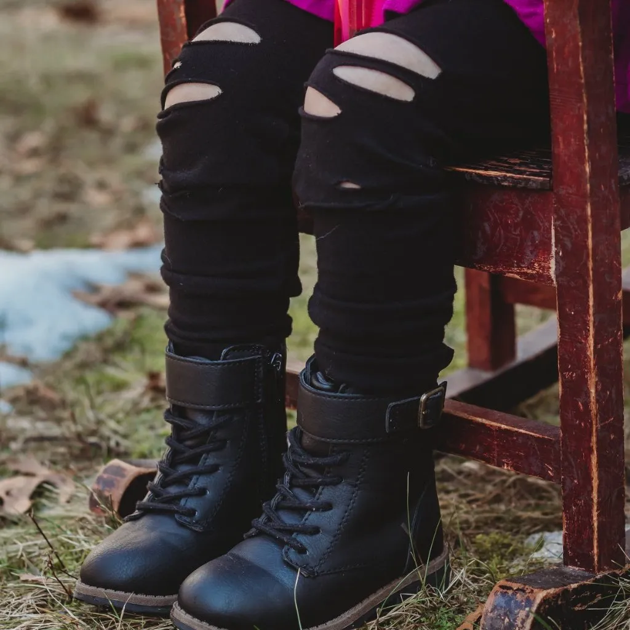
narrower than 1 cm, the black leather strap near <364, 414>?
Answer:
no
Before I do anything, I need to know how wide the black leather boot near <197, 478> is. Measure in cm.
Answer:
6.7 cm
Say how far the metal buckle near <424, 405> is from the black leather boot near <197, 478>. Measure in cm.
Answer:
14.9 cm
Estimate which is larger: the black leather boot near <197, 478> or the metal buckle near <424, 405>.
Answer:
the black leather boot
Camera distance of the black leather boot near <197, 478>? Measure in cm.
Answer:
97.2 cm
